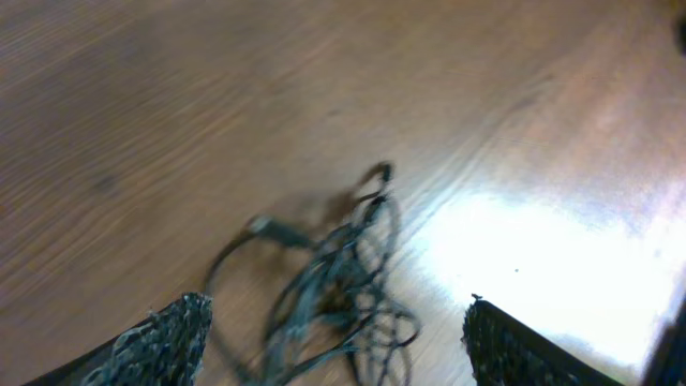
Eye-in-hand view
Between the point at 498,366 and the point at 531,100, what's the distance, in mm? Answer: 368
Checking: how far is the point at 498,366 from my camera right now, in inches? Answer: 3.3
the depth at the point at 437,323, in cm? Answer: 30.0
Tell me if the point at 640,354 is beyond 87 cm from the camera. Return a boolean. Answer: false
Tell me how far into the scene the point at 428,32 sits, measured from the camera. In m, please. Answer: 0.344
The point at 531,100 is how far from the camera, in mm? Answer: 379
